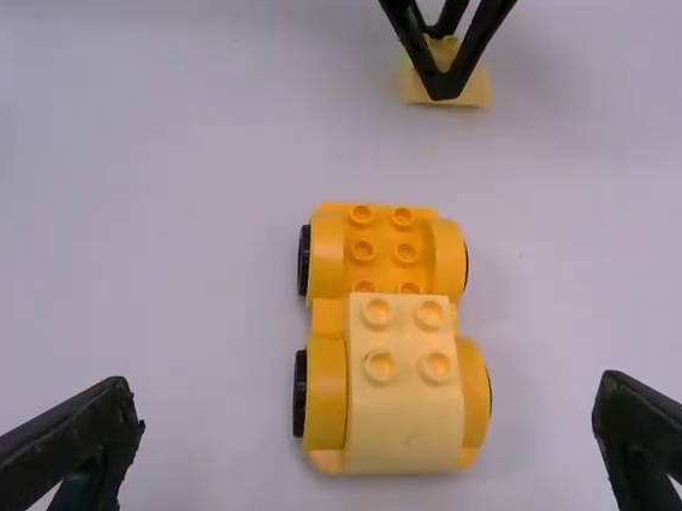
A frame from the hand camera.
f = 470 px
In a Cartesian frame with y pointing up over the image, would subtracting the y of the small yellow block at (x=476, y=93) from the y of the pale yellow block at (x=407, y=402) give a positive or negative number?
negative
With view-space z negative in front of the camera, would the small yellow block at (x=476, y=93) or the pale yellow block at (x=407, y=402) have a z of smaller magnitude? Answer the small yellow block at (x=476, y=93) or the pale yellow block at (x=407, y=402).
the pale yellow block
Suppose the photo is turned upside down. Does the small yellow block at (x=476, y=93) end up nearer the top than the pale yellow block at (x=407, y=402)?
no
